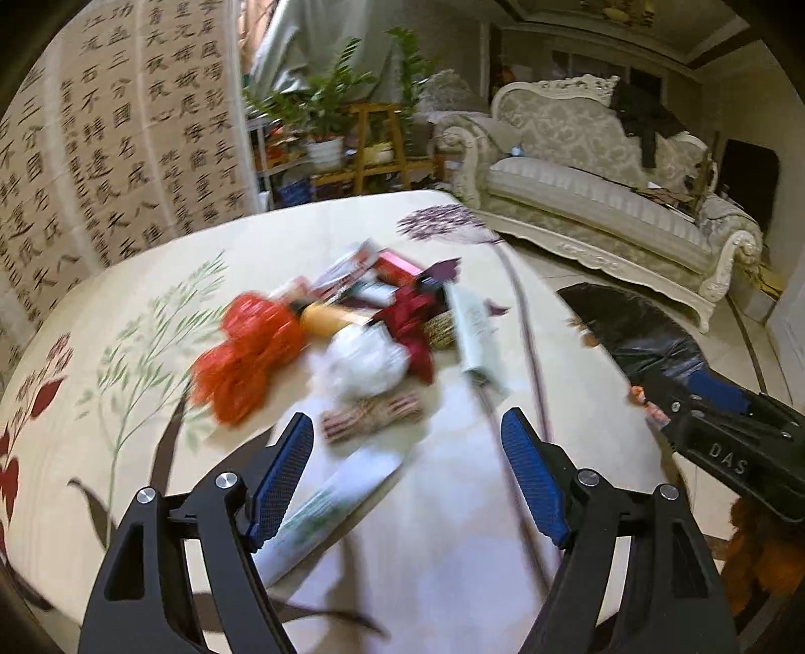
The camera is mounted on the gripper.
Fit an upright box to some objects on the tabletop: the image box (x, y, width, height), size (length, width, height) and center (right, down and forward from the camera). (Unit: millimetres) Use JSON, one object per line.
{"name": "white plastic bag", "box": [326, 322, 83, 77], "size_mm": [41, 27, 43], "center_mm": [-18, 26, 158]}

